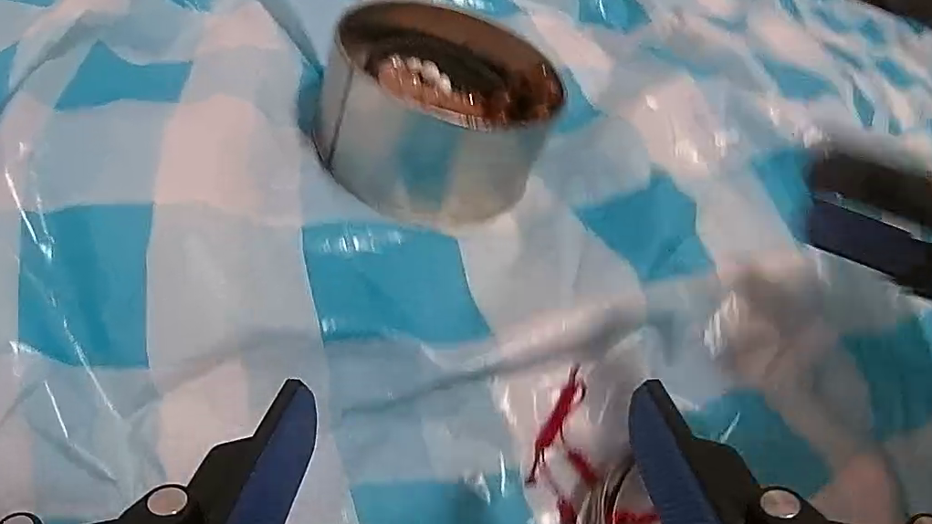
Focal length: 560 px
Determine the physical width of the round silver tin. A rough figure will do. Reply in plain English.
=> Probably around 9cm.
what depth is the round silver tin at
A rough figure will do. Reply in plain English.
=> About 19cm from the camera.
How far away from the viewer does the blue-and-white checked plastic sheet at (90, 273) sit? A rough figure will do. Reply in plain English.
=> That's 16cm.
